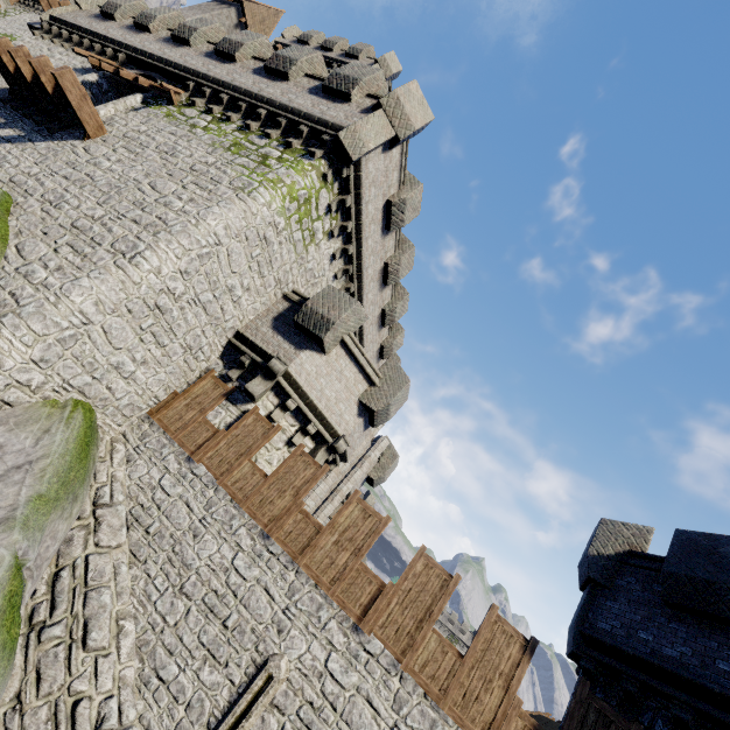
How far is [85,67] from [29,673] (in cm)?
2141

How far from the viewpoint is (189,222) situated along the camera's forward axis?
9.65 m

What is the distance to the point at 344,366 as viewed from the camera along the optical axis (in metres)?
12.7

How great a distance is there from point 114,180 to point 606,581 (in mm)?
17655

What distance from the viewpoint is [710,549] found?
27.5 feet

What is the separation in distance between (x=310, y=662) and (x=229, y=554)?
9.63 ft

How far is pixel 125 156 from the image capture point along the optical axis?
11606mm

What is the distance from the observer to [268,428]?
35.3ft

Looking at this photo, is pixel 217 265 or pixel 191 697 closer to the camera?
pixel 191 697

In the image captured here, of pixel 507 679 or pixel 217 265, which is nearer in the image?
pixel 507 679

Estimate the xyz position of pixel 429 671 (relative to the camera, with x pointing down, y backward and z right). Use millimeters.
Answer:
(6273, -7623, 1319)

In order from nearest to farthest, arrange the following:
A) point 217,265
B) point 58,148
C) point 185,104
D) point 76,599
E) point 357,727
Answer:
point 357,727 < point 76,599 < point 217,265 < point 58,148 < point 185,104

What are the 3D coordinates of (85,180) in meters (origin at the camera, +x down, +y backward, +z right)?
(-5.33, -10.82, -8.07)

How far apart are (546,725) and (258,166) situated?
55.2 meters

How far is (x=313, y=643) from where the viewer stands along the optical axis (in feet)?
26.0

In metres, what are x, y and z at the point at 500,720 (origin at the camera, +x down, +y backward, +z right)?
(6.85, -7.16, 2.61)

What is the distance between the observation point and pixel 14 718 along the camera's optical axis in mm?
6897

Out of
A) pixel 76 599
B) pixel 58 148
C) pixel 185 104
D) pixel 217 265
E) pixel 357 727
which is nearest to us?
pixel 357 727

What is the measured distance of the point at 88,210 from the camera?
9.96 m

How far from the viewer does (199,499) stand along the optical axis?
9.64m

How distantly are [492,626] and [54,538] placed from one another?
31.5 ft

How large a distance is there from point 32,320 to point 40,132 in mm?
9195

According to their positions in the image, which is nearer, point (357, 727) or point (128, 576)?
point (357, 727)
